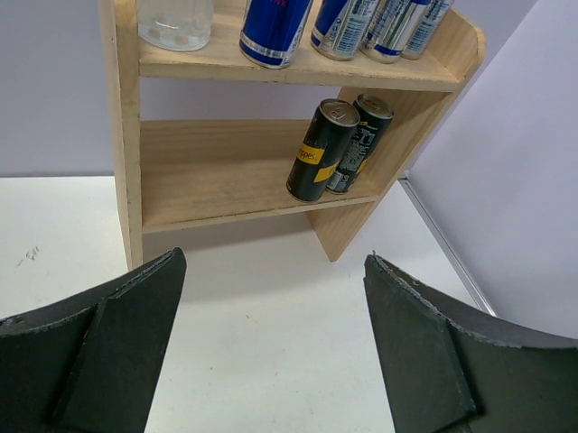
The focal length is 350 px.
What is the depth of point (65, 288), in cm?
55.5
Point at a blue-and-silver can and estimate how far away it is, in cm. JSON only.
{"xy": [274, 26], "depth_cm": 28.8}
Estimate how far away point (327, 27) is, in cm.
34.4
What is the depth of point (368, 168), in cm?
60.5
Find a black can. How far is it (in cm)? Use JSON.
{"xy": [336, 119], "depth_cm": 42.0}
